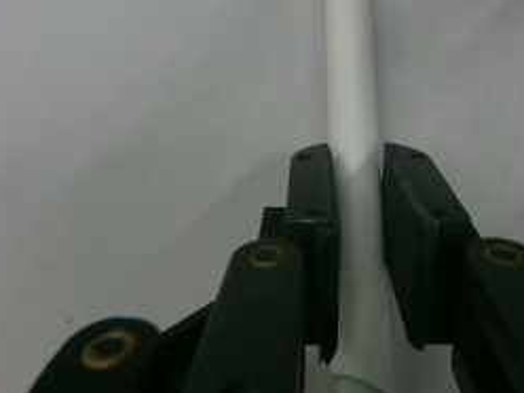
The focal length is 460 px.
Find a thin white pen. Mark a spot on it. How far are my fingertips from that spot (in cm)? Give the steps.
Where the fingertips would meet: at (358, 182), depth ≈ 11.4 cm
Thin white pen: at (351, 110), depth ≈ 10.2 cm
Ahead = object depth - fingertip depth = 10.2 - 11.4 = -1.2 cm
Right of the fingertips ≈ -0.2 cm
Down from the fingertips ≈ -1.7 cm
Total distance = sqrt(ahead^2 + right^2 + down^2) = sqrt((-1.2)^2 + (-0.2)^2 + (-1.7)^2) = 2.1 cm
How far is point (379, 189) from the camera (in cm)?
9.8
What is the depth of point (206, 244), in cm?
11.3
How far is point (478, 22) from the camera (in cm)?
13.7
